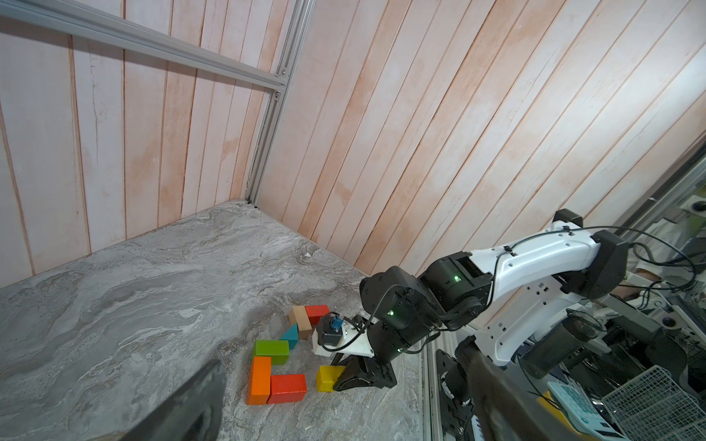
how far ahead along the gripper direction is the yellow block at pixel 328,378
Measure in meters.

0.197 m

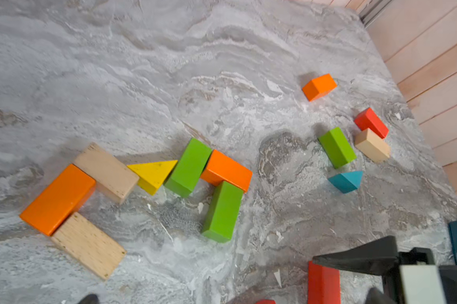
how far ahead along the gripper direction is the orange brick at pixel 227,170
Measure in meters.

0.218 m

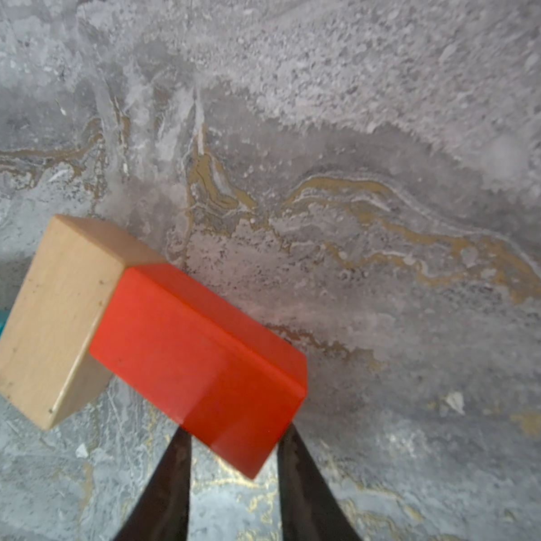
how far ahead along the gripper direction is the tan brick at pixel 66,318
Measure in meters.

0.014 m

